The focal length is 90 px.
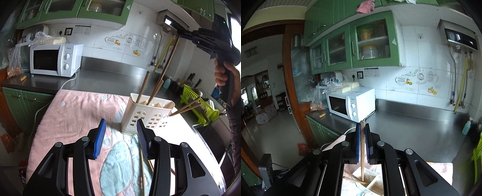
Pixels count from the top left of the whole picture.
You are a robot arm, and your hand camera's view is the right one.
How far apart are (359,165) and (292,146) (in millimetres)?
1767

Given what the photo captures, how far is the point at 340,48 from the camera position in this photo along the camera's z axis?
0.712 m

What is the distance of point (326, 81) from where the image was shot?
1.133 meters

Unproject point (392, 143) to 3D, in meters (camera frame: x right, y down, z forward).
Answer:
(0.204, 0.265, 0.545)

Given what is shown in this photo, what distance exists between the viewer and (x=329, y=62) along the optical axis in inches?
32.70

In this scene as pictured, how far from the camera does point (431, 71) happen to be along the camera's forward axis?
0.605 meters

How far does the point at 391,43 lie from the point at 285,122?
3.301 metres

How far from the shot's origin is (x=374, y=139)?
87 millimetres

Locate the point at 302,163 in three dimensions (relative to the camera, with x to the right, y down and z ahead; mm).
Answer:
(-44, 45, 48)

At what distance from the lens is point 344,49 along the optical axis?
691mm

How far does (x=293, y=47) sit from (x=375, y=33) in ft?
3.527

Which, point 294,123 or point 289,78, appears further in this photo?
point 294,123

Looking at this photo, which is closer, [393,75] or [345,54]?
[345,54]

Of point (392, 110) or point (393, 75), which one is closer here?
point (393, 75)

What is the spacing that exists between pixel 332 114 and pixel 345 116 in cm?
20.7

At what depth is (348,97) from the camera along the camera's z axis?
75.5 centimetres

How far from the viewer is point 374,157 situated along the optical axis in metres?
0.066
